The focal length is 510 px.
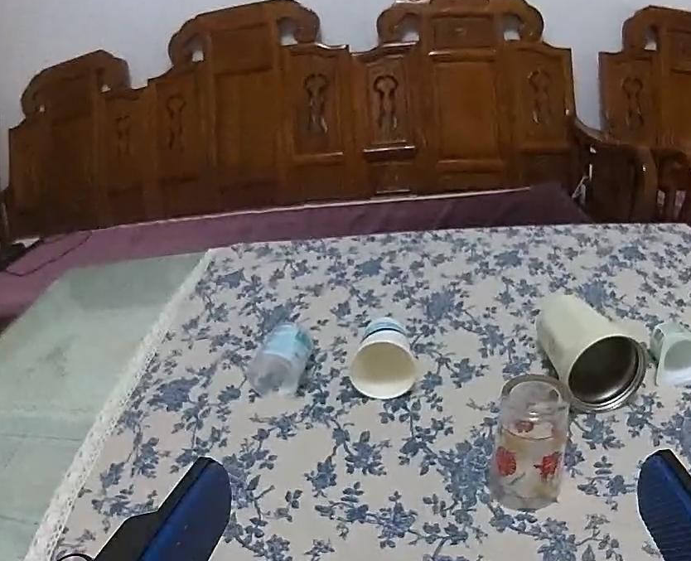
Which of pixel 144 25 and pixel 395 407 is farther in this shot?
pixel 144 25

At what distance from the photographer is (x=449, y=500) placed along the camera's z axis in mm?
401

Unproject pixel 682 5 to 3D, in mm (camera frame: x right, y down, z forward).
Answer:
(1108, -1000, 1294)

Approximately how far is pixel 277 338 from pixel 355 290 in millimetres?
225

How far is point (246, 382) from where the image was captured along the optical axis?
1.961 feet

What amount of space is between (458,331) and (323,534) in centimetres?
33.7

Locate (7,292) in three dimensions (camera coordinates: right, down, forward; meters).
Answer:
(-1.015, 0.014, 1.274)

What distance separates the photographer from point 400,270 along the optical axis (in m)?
0.819

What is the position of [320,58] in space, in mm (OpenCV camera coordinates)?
(-102, -709, 1526)

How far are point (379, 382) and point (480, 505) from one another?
185 mm

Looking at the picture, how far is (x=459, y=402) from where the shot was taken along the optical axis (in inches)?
20.33

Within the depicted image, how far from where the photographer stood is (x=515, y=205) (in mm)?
1366

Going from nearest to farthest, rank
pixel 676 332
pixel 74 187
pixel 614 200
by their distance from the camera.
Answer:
pixel 676 332
pixel 614 200
pixel 74 187

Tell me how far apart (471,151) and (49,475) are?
1.417m

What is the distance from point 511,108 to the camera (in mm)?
1477

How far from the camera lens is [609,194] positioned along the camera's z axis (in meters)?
1.154

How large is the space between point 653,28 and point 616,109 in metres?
0.342

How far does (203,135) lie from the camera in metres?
1.624

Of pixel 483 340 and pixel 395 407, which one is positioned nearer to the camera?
pixel 395 407

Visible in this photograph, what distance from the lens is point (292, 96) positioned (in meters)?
1.562

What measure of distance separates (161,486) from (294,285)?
42.7 cm

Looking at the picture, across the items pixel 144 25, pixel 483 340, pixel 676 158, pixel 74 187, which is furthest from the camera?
pixel 74 187

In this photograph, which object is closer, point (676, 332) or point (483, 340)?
point (676, 332)
